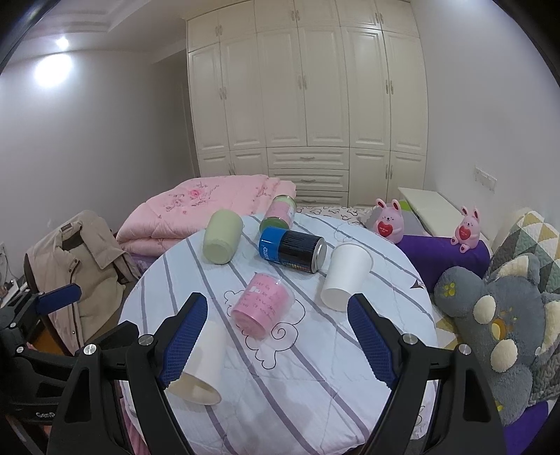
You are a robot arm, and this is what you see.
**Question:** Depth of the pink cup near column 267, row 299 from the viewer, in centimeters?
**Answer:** Looks like 26.0cm.

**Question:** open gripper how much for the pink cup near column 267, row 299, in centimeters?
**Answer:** Maybe 5.8cm.

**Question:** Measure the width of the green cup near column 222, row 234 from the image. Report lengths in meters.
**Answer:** Somewhere near 0.071m.

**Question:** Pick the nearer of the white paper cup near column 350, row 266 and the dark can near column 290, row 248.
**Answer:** The closer one is the white paper cup.

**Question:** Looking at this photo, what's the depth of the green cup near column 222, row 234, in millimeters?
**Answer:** It's roughly 404mm from the lens.

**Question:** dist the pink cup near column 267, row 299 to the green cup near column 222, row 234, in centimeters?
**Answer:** Best guess: 19.0cm.

